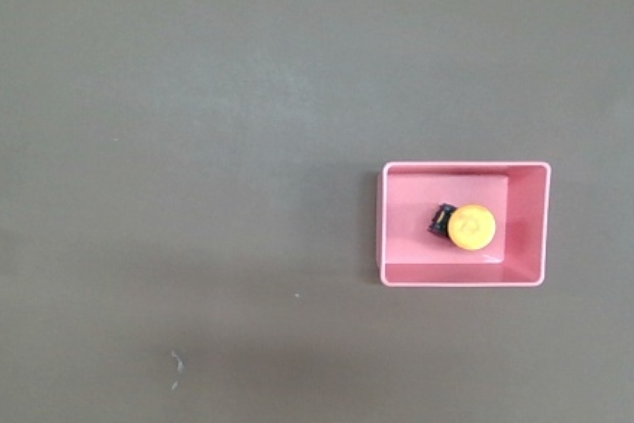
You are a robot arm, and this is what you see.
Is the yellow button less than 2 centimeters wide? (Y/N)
N.
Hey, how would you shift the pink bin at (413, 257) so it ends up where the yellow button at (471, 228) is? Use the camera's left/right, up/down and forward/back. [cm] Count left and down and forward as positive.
-2.7, -2.5, -8.6
